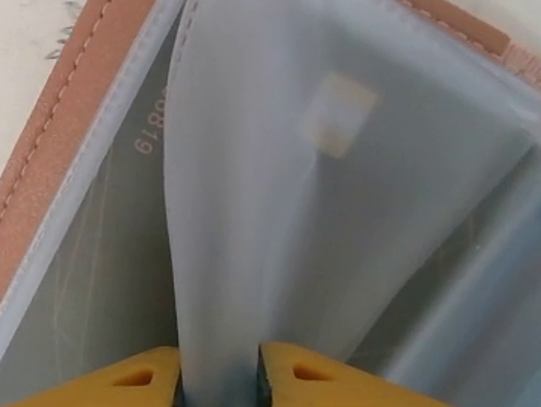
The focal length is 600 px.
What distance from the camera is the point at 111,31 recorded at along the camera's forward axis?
3.66 inches

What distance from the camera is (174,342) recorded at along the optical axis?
10.0 cm

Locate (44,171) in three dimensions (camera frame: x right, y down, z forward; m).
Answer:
(-0.039, -0.005, 0.100)

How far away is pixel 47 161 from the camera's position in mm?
99

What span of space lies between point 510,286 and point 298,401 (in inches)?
1.45

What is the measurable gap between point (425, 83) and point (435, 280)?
0.029m

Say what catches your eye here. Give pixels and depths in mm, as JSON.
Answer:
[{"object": "tan-brown card holder", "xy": [58, 100], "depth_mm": 98}, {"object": "grey credit card", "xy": [106, 250], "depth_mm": 98}]

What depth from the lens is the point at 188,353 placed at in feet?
0.294

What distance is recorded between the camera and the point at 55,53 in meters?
0.096

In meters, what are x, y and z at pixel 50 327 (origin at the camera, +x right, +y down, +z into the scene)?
(-0.039, 0.022, 0.104)

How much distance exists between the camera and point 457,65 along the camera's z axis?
84mm

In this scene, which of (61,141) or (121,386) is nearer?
(121,386)

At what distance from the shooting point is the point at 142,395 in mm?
75

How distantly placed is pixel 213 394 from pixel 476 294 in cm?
4.1

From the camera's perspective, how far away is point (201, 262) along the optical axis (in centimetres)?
8.9

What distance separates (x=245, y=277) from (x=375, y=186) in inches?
0.91
